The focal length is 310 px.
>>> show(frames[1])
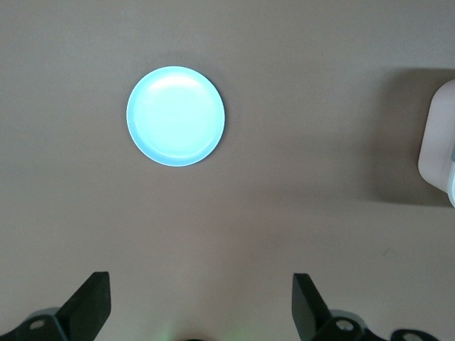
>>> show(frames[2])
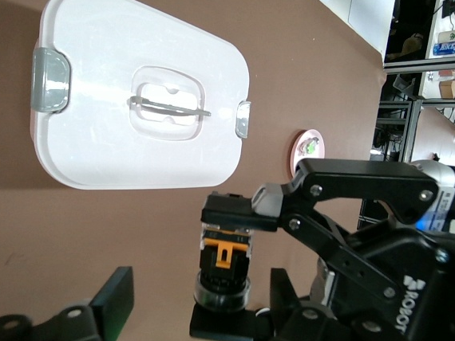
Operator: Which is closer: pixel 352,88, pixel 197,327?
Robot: Pixel 197,327 is closer.
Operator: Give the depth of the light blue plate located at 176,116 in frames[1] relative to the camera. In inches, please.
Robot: It's 23.1 inches away.
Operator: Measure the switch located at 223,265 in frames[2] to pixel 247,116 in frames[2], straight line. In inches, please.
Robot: About 15.6 inches, straight-line.
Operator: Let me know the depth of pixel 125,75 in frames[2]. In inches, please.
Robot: 14.9 inches, roughly.
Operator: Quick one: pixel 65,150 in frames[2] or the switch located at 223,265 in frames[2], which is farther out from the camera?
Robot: Pixel 65,150 in frames[2], by depth.
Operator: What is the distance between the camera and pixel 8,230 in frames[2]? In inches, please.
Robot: It's 17.5 inches away.
